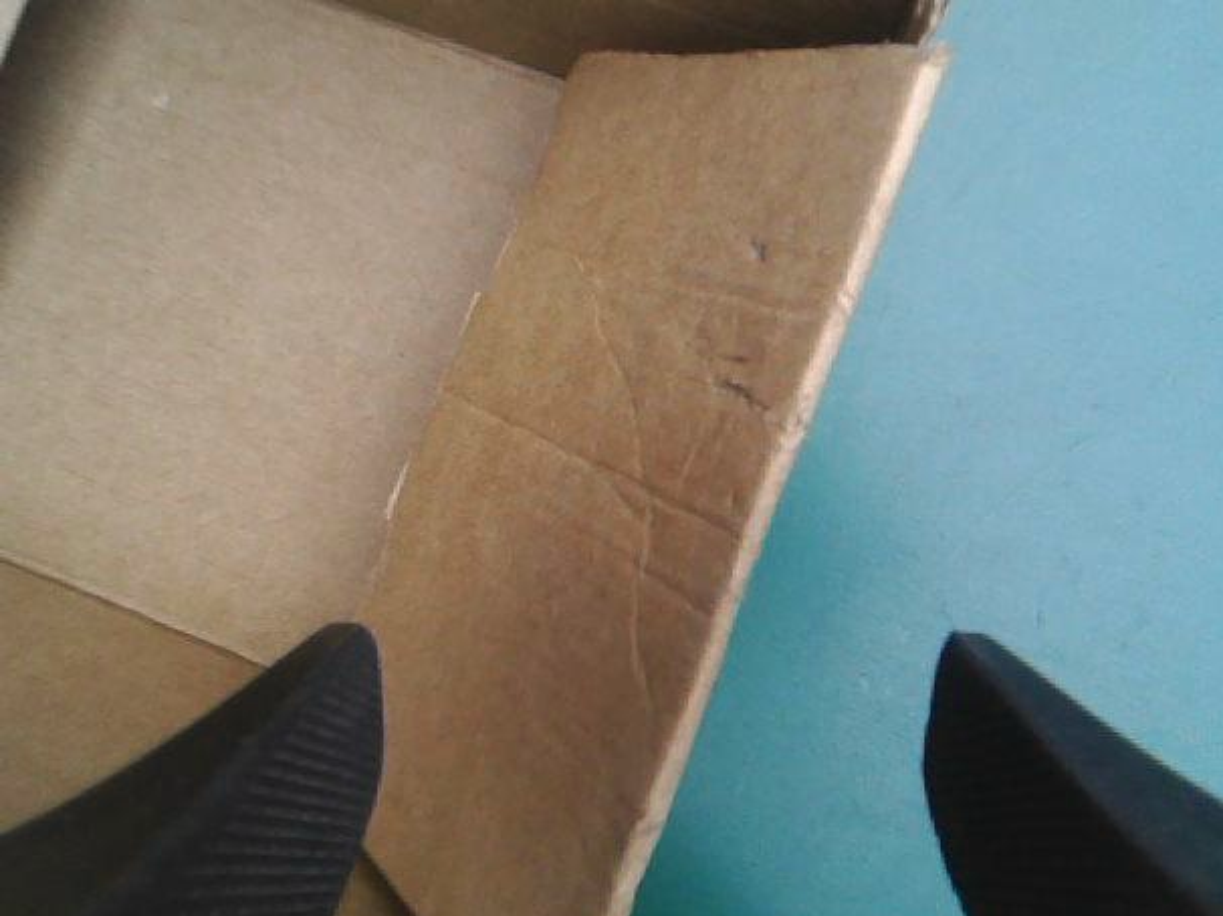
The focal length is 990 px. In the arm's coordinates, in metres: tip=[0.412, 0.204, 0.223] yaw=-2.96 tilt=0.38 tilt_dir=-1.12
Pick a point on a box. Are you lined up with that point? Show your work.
Box: at (424, 317)
Where the gripper would land: (663, 674)
Error right in the image ≈ -0.072 m
Error up in the image ≈ 0.063 m
Image right, in the arm's axes = (cos(yaw), sin(yaw)) = (cos(-2.96), sin(-2.96)) = (-0.984, -0.181)
Image up, in the arm's axes = (-sin(yaw), cos(yaw)) = (0.181, -0.984)
Move = error right × image right + error up × image up = -0.072 × (-0.984, -0.181) + 0.063 × (0.181, -0.984) = (0.082, -0.049) m
Goal = tip + move = (0.412, 0.204) + (0.082, -0.049) = (0.494, 0.155) m
Distance to move = √(0.082² + (-0.049)²) = 0.096 m
Lined up (within 0.02 m)? 0.096 ≥ 0.02, so no
